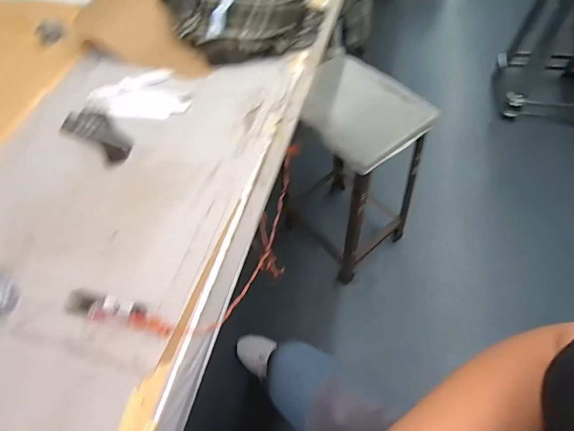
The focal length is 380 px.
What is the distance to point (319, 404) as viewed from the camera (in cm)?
57.2

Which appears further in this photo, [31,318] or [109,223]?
[109,223]

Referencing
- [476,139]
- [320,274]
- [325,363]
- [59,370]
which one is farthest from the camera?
[476,139]

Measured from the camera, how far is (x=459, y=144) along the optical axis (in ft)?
5.794

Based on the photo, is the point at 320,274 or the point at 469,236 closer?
the point at 320,274

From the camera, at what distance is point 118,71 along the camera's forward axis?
711 millimetres

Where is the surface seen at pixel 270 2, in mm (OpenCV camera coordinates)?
(-31, -420, 758)

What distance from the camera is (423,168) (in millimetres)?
1861

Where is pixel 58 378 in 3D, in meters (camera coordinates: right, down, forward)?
(-0.242, 0.173, 0.407)

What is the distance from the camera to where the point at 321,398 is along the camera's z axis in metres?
0.575

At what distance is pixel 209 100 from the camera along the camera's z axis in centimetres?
65.2

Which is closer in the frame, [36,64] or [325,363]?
[325,363]

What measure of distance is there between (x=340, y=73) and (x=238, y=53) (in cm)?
33.8

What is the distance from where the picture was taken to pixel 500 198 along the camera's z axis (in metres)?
1.638

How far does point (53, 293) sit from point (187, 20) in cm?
56.7

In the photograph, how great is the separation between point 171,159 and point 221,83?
0.172 metres

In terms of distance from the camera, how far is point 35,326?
0.445m

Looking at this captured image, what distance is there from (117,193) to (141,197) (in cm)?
3.6

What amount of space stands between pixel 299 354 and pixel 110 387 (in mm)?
343

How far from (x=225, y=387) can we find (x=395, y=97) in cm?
86.1

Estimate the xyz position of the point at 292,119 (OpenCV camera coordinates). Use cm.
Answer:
(1.0, -16.2, 64.9)

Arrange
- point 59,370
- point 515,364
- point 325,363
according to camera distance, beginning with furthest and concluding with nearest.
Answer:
point 325,363
point 59,370
point 515,364

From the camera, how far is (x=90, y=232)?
0.517 meters
